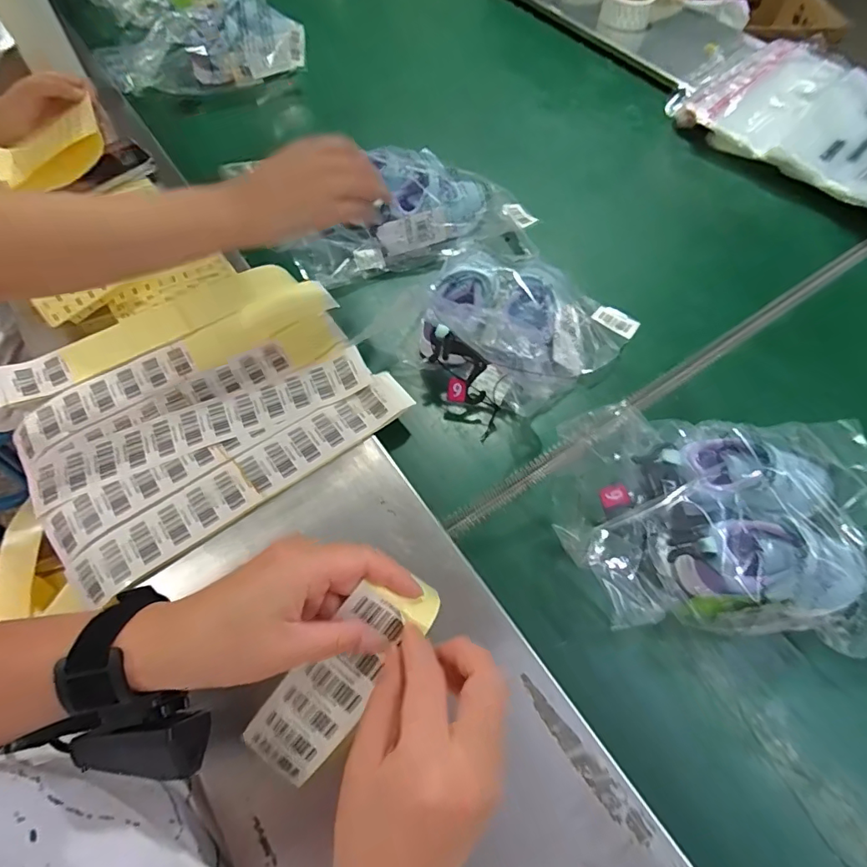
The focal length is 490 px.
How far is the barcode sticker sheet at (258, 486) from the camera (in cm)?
44.9
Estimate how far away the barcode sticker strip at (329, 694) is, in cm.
31.1
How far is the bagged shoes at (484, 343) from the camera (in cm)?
54.6
